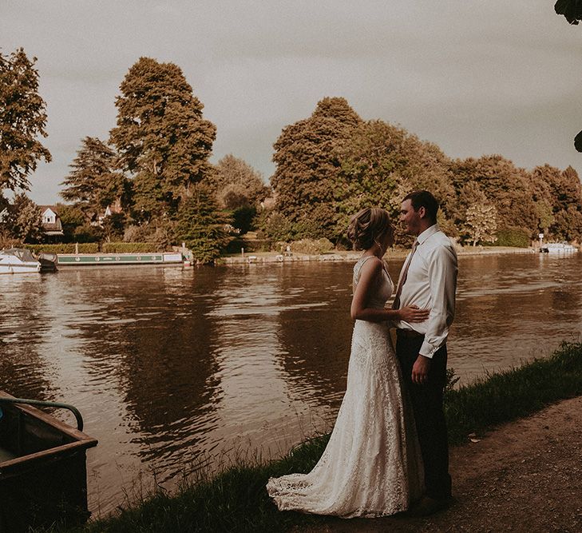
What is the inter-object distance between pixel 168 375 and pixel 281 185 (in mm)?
50943

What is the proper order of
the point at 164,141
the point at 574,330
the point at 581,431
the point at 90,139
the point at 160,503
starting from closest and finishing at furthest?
the point at 160,503, the point at 581,431, the point at 574,330, the point at 164,141, the point at 90,139

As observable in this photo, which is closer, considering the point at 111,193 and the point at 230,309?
the point at 230,309

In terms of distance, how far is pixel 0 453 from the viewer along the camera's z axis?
18.4 feet

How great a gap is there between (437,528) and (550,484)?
1210 millimetres

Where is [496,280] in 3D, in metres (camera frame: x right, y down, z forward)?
(12.07, 0.80, 32.50)

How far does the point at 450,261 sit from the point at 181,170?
166 feet

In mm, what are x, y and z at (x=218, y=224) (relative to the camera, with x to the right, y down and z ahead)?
(-6418, -3738, 48812)

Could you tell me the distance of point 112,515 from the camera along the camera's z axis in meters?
5.40

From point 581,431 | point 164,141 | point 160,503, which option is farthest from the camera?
point 164,141

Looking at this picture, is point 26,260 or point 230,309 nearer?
point 230,309

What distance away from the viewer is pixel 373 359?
402cm

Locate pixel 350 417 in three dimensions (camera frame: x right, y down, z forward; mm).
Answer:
(440, 1109, 4062)

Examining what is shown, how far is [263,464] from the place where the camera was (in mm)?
5777

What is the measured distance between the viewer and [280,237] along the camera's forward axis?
195 feet

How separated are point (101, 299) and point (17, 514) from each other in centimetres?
2197

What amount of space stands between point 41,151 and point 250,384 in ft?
149

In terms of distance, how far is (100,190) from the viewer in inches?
2212

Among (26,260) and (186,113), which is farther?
(186,113)

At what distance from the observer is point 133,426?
8891 millimetres

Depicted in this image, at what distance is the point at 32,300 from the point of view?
25.8 meters

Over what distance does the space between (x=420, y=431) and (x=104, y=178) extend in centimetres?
5622

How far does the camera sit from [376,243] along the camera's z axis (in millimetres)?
4043
